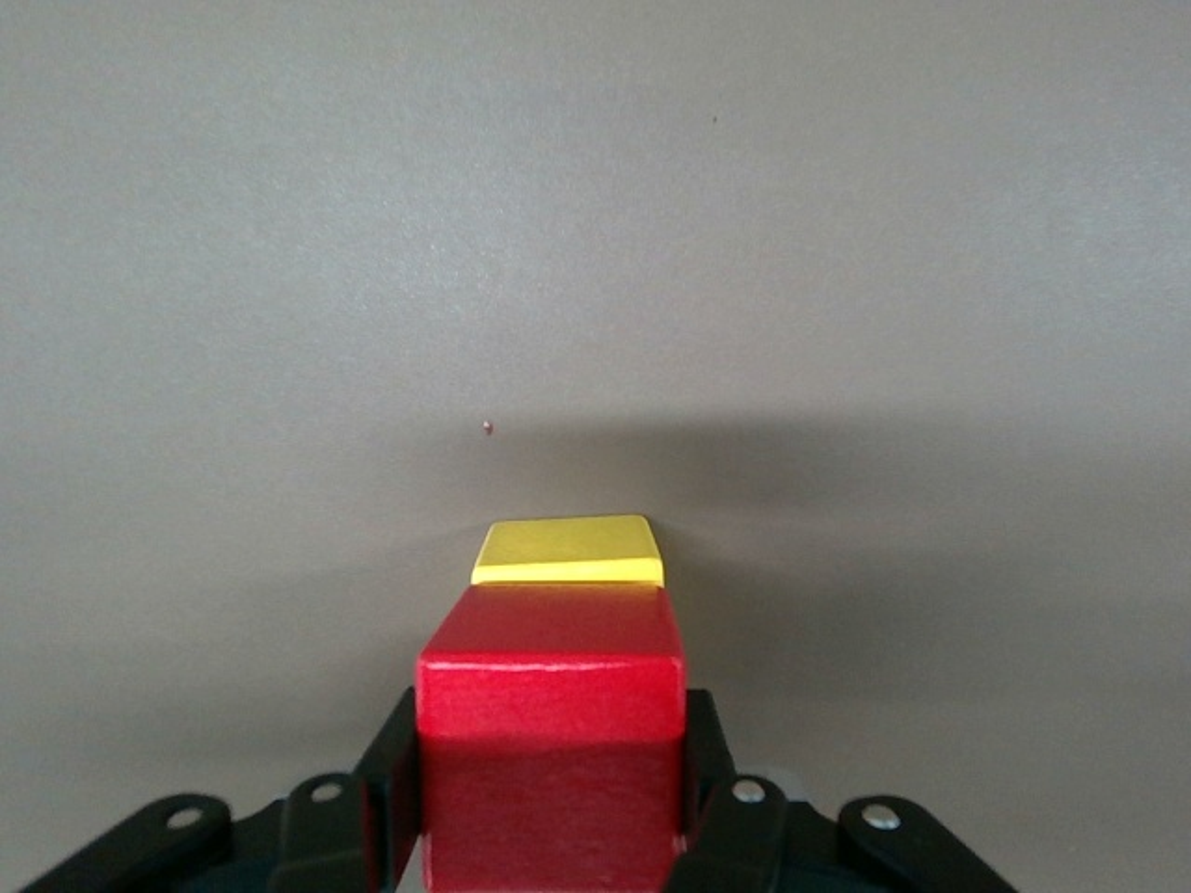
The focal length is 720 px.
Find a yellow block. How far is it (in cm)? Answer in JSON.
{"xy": [609, 547], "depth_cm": 19.5}
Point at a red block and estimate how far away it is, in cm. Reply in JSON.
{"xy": [551, 683], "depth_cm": 13.5}
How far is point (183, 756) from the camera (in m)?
0.239
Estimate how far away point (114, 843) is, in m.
0.100
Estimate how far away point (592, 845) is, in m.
0.137
